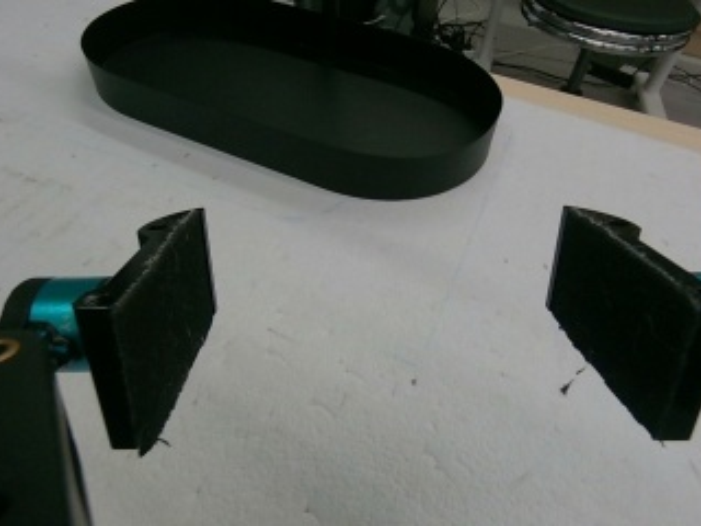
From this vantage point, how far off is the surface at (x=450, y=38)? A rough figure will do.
72 inches
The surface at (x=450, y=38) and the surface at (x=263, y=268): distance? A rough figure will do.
74 inches
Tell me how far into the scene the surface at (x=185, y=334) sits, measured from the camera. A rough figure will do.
4 inches
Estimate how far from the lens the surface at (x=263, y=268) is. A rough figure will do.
9 inches
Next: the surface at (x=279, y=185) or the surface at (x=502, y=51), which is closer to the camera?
The surface at (x=279, y=185)
